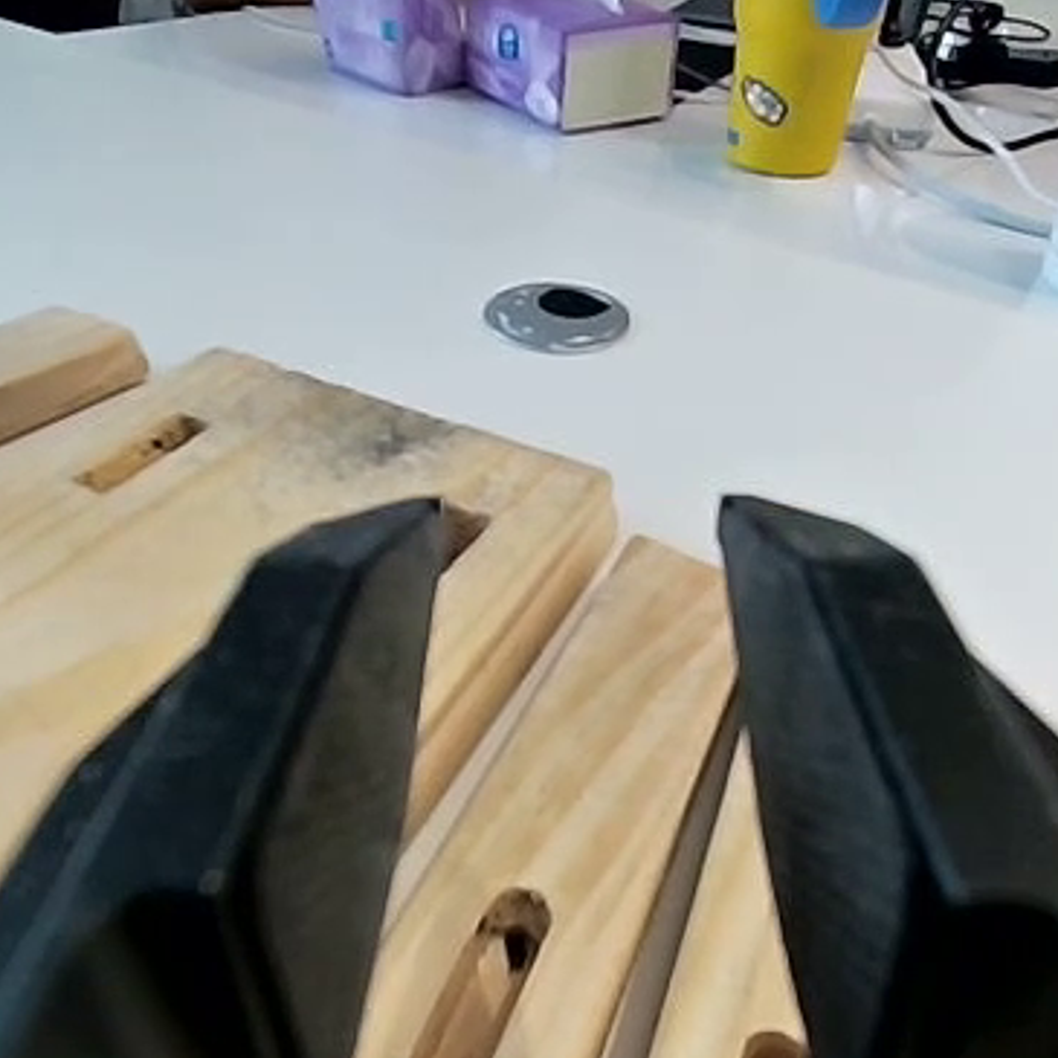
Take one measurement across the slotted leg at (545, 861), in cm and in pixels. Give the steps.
Physical size ~ 3.5 cm
Edges: (452, 829), (652, 899)
Apparent size = sqrt((652 - 452)**2 + (899 - 829)**2) = 212 px
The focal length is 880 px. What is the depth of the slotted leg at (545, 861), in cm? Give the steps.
Distance from the camera = focal length * physical size / apparent size = 880 * 3.5 / 212 = 14.5 cm
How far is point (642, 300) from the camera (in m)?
0.37
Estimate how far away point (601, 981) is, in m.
0.13
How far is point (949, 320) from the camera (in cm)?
36.7
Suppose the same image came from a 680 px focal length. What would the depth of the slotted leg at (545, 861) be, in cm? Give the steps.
Distance from the camera = focal length * physical size / apparent size = 680 * 3.5 / 212 = 11.2 cm
